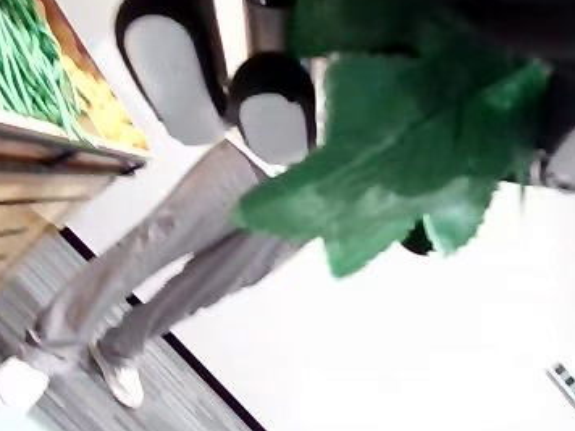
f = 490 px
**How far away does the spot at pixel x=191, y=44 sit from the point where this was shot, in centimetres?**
11.6

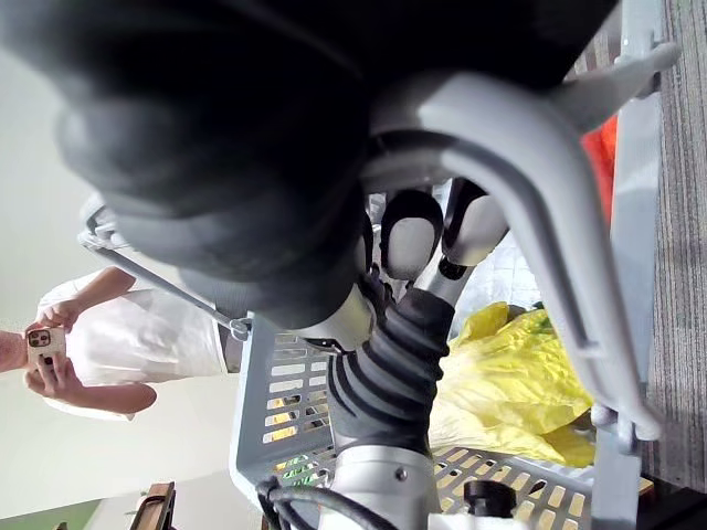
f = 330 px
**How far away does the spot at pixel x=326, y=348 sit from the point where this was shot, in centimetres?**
11.1

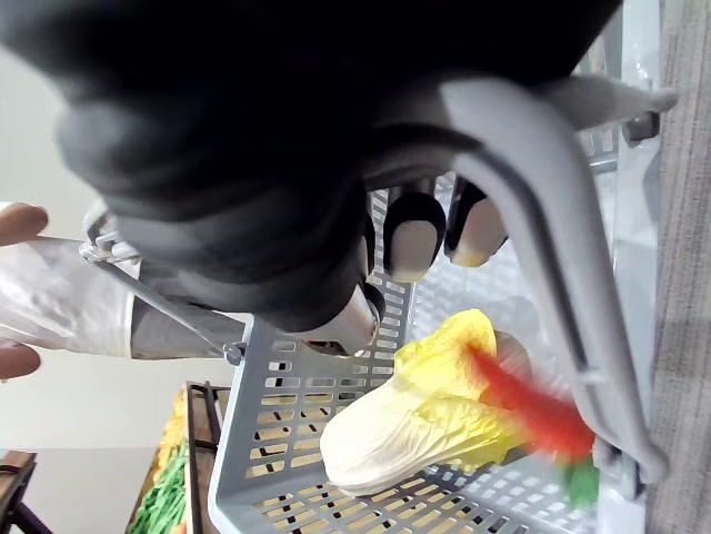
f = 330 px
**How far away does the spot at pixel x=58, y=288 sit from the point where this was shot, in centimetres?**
90.1

